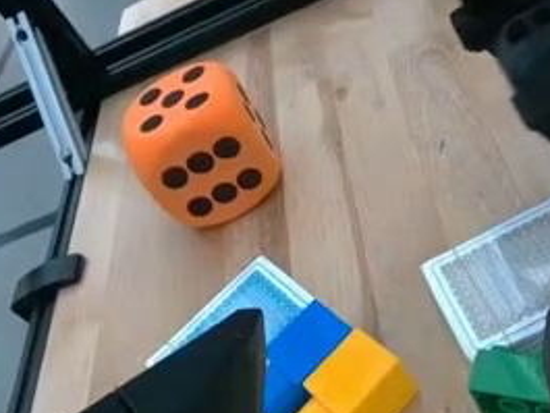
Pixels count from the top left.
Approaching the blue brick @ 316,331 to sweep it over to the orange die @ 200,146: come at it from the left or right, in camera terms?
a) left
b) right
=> b) right
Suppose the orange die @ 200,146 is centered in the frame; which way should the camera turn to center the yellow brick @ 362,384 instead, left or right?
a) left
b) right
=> b) right
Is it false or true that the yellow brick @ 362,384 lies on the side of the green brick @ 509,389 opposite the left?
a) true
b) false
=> b) false
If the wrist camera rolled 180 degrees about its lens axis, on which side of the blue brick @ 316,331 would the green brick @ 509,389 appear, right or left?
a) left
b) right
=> a) left
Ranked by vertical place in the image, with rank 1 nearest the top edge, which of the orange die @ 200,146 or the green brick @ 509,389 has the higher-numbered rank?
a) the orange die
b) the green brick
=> b) the green brick
